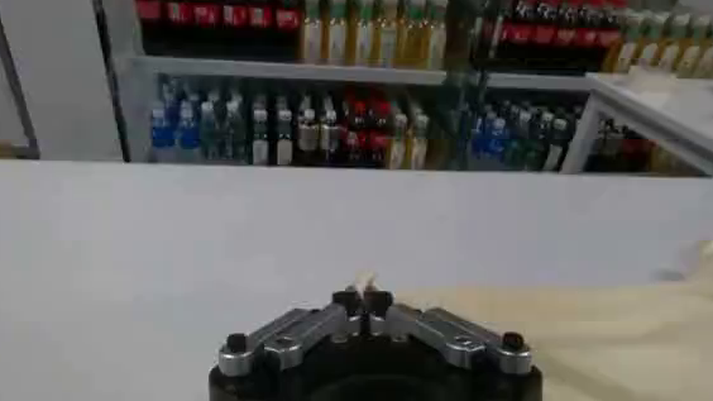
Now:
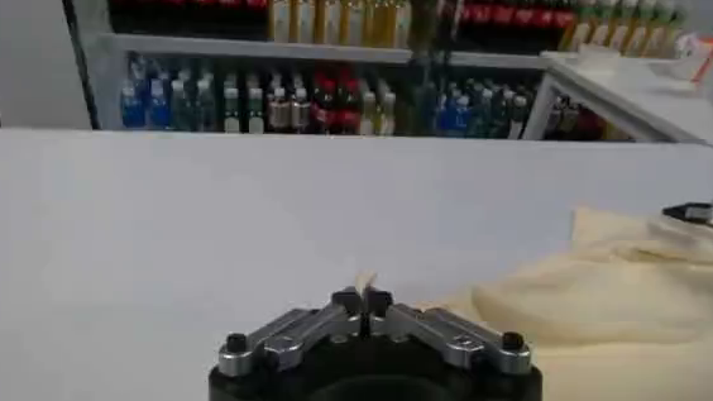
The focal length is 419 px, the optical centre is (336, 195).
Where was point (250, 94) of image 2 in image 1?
[279, 116]
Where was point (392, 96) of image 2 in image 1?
[424, 119]
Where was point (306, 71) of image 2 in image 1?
[336, 93]
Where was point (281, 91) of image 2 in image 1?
[310, 113]
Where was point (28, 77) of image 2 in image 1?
[63, 98]
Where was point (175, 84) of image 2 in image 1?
[204, 105]
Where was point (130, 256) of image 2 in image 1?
[150, 315]
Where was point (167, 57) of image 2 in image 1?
[198, 79]
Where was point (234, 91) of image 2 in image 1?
[263, 113]
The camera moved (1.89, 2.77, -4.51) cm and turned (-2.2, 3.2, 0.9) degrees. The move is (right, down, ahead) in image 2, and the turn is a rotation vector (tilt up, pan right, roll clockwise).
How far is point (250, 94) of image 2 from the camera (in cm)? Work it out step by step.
Same point in image 1: (279, 116)
Lens distortion: small
Without the rotation = (279, 116) rotated by (2.2, -3.2, -0.9) degrees = (253, 99)
Shift in y = 99 - 94 = 5 px, too small to triangulate
Estimated depth ≈ 127.7 cm
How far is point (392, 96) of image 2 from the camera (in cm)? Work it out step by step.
Same point in image 1: (424, 119)
Lens distortion: small
Without the rotation = (424, 119) rotated by (2.2, -3.2, -0.9) degrees = (399, 102)
Shift in x = 399 - 392 = 7 px, too small to triangulate
Estimated depth ≈ 136.1 cm
